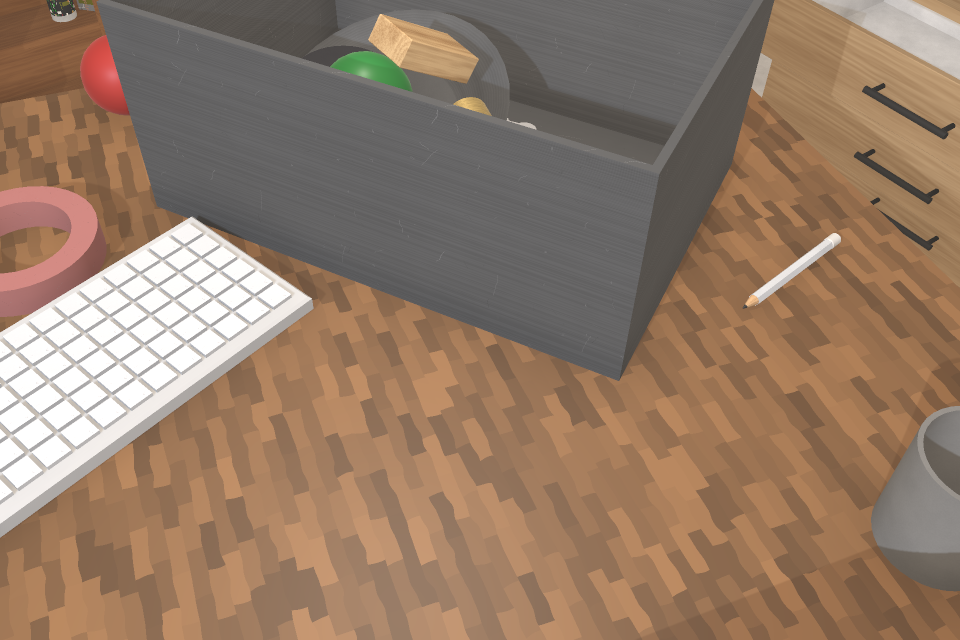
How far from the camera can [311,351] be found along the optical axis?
2.085ft

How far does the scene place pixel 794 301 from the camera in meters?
0.676

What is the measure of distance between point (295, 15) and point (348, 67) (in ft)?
0.656

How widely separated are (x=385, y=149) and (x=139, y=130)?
0.214 meters

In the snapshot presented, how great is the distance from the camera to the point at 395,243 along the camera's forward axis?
2.079 ft

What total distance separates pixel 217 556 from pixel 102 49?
45.5 cm

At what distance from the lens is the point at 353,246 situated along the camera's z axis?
2.153 ft

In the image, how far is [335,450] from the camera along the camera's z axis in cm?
58.1

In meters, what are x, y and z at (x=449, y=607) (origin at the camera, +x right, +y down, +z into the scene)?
(-0.016, 0.155, 0.512)

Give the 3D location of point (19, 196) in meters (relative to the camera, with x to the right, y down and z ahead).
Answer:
(-0.340, -0.091, 0.703)

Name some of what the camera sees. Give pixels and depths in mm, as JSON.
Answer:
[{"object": "block", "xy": [422, 49], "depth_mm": 655}]

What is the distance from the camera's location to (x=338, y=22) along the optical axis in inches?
34.14

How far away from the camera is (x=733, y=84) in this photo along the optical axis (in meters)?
0.635

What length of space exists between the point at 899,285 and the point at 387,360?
373mm

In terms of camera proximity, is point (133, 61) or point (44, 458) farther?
point (133, 61)

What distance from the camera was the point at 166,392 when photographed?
1.941ft

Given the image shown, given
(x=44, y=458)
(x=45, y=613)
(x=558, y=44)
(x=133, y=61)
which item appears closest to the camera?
(x=45, y=613)
